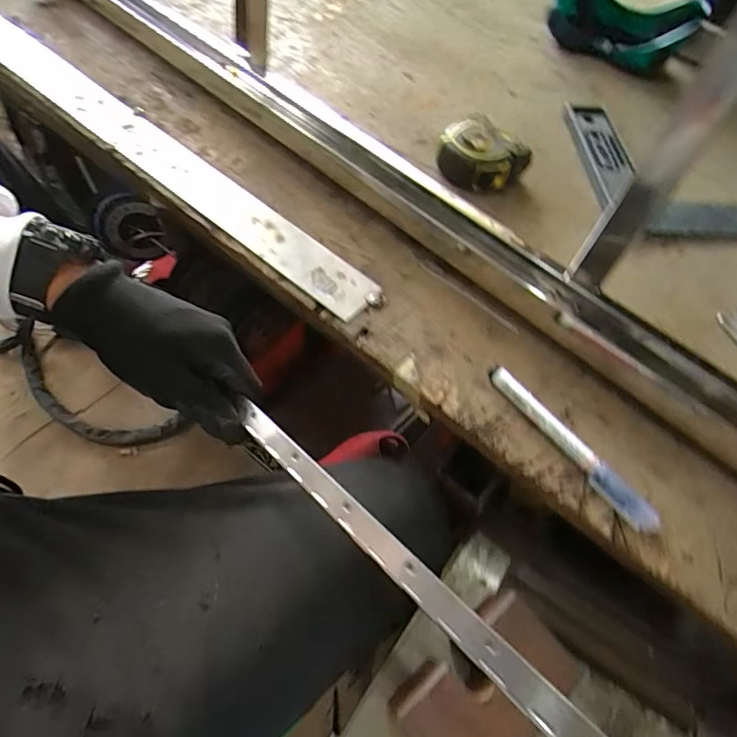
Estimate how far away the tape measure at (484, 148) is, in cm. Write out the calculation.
Edge pixels: (441, 132), (514, 184)
Physical size across the line of sight ≈ 8.6 cm
Size in pixels = √((514 − 441)² + (184 − 132)²) = 90 px
Focal length ≈ 480 px
Distance from the camera = focal length × physical size / size in pixels = 480 × 8.6 / 90 = 45.9 cm
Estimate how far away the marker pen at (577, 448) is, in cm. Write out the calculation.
Edge pixels: (493, 369), (656, 532)
Physical size across the line of sight ≈ 15.3 cm
Size in pixels = √((656 − 493)² + (532 − 369)²) = 231 px
Distance from the camera = focal length × physical size / size in pixels = 480 × 15.3 / 231 = 31.8 cm
